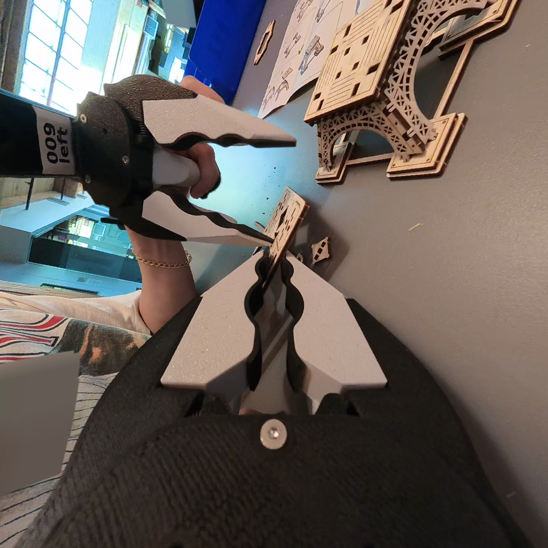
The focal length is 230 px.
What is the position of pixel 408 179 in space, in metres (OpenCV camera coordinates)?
(0.065, -0.045, 0.110)

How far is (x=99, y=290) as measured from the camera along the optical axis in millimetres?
4249

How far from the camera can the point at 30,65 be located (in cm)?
388.2

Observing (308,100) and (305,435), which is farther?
(308,100)

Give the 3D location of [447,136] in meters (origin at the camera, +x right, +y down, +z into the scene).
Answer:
(0.071, -0.057, 0.095)

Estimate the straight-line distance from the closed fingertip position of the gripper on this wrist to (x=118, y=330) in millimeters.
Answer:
264

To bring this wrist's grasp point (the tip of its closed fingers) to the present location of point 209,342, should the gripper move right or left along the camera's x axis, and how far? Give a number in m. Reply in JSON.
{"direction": "left", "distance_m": 0.021}

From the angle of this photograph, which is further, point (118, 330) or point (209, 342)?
point (118, 330)

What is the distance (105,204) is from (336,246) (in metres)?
0.177

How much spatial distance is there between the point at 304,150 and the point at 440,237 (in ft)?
0.475

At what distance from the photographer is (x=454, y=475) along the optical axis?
0.045 metres

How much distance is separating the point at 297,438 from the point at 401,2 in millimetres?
157

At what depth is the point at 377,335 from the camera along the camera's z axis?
78 millimetres

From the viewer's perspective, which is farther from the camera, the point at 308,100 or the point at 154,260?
the point at 154,260

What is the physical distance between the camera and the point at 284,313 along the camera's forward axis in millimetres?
165

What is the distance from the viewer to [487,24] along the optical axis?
0.093 m

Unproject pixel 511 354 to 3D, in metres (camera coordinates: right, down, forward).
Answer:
(0.071, 0.024, 0.068)

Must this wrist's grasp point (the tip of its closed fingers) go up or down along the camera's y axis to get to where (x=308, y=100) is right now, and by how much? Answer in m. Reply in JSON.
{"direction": "up", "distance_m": 0.148}

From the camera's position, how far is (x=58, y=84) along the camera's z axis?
4.391 m

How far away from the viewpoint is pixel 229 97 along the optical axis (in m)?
0.506

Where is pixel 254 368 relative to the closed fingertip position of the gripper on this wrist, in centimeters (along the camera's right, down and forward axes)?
(-0.6, 4.5, -7.8)

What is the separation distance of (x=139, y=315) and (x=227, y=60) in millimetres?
520

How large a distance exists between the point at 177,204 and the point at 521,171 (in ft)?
0.576

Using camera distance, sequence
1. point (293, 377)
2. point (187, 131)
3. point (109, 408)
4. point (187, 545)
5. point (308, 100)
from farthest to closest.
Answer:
point (308, 100) > point (187, 131) > point (293, 377) > point (109, 408) > point (187, 545)

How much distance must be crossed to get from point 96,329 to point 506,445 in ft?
1.175

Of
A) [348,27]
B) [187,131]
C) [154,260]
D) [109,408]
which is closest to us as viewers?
[109,408]

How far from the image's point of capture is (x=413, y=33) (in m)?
0.094
